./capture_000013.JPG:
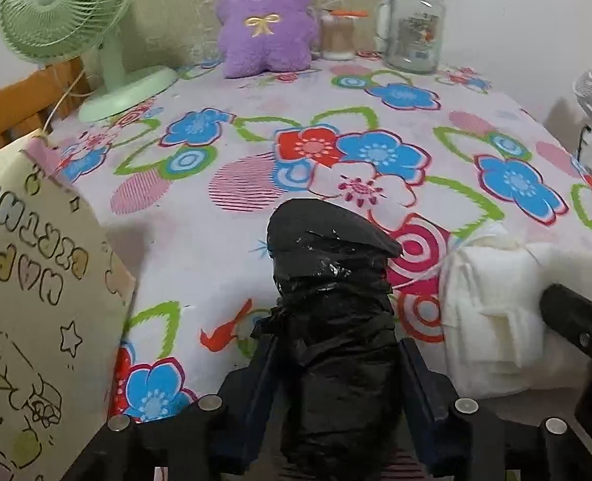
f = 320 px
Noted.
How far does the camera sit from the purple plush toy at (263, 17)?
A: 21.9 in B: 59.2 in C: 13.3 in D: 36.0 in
C
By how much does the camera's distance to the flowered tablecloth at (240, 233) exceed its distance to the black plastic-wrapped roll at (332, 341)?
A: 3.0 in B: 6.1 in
A
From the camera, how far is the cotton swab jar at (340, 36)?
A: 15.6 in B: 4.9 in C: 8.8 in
A
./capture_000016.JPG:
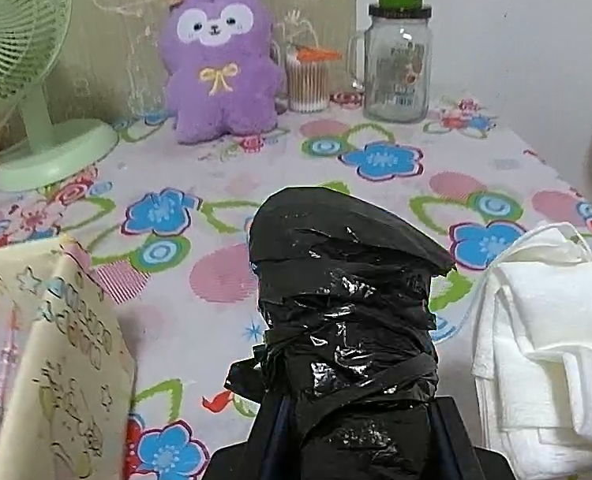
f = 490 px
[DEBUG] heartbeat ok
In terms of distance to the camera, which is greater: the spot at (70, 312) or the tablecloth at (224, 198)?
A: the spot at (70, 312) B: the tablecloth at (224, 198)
B
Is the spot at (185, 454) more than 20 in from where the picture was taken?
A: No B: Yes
A
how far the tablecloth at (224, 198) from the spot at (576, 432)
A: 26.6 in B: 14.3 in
B
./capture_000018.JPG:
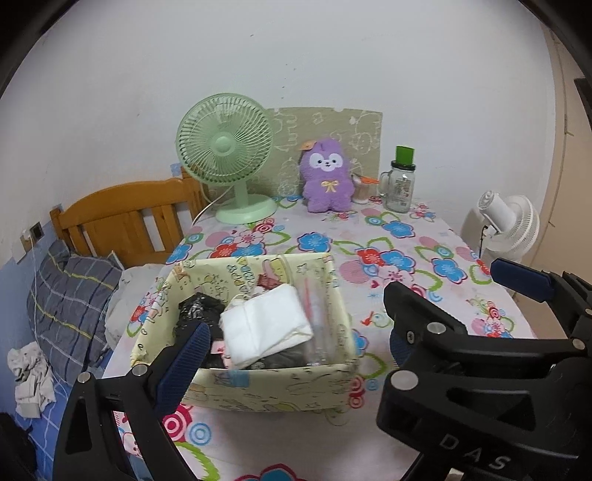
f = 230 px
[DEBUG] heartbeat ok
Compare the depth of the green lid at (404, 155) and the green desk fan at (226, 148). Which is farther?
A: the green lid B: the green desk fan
A
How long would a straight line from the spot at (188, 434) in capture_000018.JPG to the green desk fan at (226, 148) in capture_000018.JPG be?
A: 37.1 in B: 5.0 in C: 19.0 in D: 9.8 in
C
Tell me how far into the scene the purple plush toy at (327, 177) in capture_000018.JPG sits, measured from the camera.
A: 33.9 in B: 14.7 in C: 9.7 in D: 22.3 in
D
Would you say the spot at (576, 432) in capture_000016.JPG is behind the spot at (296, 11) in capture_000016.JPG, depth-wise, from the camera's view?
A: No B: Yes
A
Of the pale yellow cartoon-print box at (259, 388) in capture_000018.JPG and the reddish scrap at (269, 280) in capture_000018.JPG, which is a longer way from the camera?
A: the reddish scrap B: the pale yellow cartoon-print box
A
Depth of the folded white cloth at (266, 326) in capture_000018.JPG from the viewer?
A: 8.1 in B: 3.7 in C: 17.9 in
A
